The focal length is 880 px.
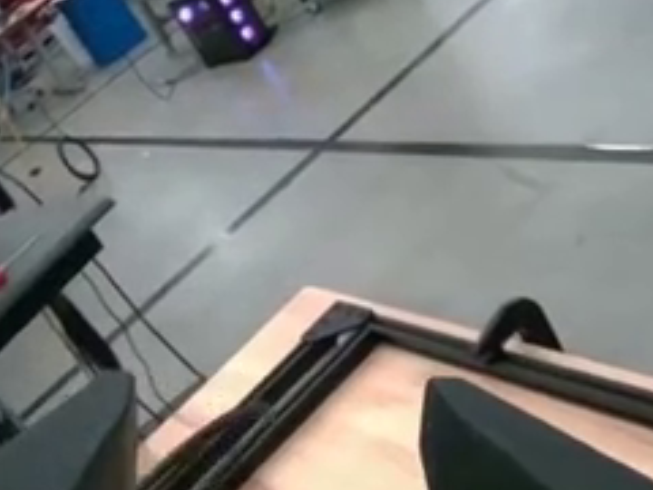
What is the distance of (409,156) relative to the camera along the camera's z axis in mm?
3371

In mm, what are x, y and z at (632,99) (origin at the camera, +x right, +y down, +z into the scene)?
(945, -457, 2968)

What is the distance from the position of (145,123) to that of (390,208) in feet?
8.92

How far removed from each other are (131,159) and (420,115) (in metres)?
1.99

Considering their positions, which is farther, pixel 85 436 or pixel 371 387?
pixel 371 387

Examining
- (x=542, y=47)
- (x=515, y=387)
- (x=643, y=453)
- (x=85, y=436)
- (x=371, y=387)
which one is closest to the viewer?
(x=85, y=436)

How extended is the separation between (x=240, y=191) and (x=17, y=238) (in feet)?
8.30

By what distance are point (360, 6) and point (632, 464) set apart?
4813 mm

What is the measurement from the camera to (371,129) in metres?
3.77

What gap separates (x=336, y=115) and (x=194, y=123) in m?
1.21

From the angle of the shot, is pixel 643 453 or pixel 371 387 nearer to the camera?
pixel 643 453

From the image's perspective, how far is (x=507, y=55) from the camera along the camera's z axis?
367.6 centimetres

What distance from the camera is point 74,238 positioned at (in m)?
1.24

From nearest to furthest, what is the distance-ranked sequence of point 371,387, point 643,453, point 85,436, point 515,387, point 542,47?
point 85,436 → point 643,453 → point 515,387 → point 371,387 → point 542,47

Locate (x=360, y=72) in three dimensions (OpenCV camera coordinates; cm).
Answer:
(14.4, -82.8, 435.2)

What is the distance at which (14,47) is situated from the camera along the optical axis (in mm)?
5530

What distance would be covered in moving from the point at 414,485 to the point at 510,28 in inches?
133.83

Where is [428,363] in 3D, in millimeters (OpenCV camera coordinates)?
(93, 113, 868)

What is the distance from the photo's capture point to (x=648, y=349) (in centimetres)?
205.7

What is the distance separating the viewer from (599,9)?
3.62 m

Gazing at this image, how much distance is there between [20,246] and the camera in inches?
50.33

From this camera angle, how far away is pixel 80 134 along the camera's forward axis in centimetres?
568.1
